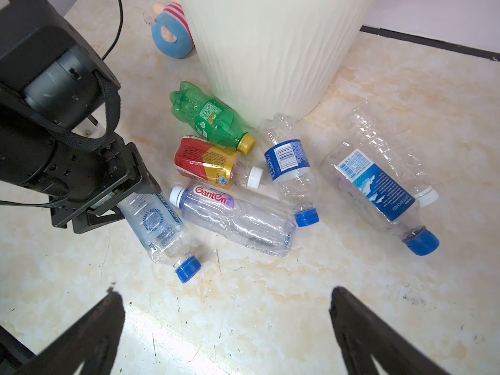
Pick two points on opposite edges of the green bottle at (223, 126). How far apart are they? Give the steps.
Actual span: about 15.9 cm
Opposite edges: (172, 92), (252, 146)
Span in the image = sqrt((252 - 172)^2 + (146 - 92)^2) = 97 px
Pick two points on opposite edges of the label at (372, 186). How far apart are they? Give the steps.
Actual span: about 4.0 cm
Opposite edges: (364, 195), (386, 173)
Span in the image = sqrt((386 - 364)^2 + (195 - 173)^2) = 31 px
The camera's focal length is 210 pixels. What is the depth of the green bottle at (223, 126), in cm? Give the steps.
Depth = focal length * actual span / span in the image = 210 * 15.9 / 97 = 34.4 cm
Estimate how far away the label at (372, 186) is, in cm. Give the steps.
Depth = focal length * actual span / span in the image = 210 * 4.0 / 31 = 27.1 cm
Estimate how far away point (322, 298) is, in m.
0.291
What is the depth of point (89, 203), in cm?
22.5
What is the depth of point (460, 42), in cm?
40.3
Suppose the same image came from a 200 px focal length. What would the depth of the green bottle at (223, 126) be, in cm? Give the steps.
Depth = focal length * actual span / span in the image = 200 * 15.9 / 97 = 32.8 cm
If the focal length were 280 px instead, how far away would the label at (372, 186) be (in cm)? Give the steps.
Depth = focal length * actual span / span in the image = 280 * 4.0 / 31 = 36.1 cm
